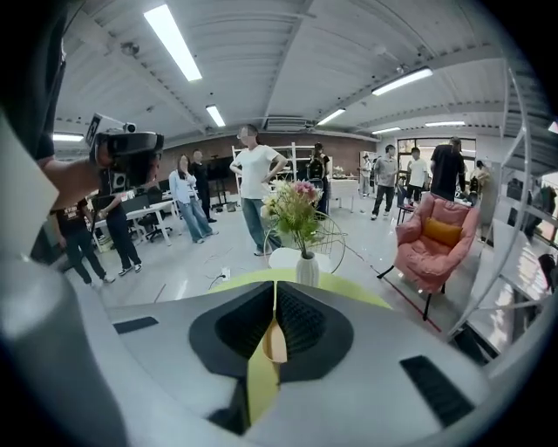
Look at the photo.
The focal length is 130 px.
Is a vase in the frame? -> Yes.
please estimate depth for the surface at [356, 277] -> ~123 cm.
